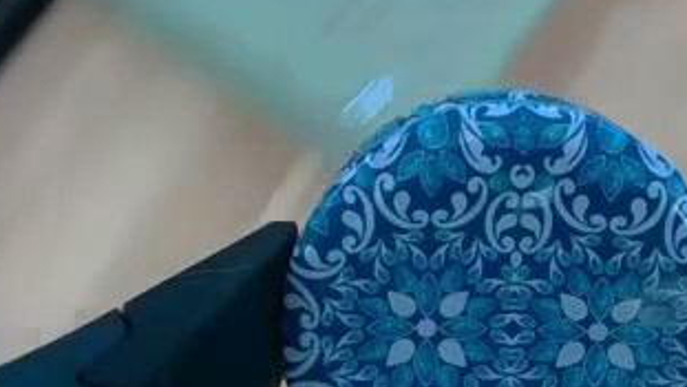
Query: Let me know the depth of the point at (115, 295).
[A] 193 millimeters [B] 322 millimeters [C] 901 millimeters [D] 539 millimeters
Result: [B] 322 millimeters
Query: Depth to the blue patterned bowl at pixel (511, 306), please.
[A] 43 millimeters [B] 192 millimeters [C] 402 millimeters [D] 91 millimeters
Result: [D] 91 millimeters
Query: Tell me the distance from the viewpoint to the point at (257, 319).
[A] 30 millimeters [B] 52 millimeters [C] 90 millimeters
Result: [C] 90 millimeters
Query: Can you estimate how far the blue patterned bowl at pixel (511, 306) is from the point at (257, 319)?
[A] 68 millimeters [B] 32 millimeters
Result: [B] 32 millimeters
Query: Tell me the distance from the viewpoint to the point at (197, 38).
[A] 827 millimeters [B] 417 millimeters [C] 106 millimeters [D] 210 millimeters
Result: [D] 210 millimeters
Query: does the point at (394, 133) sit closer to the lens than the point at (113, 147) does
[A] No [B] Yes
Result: [B] Yes
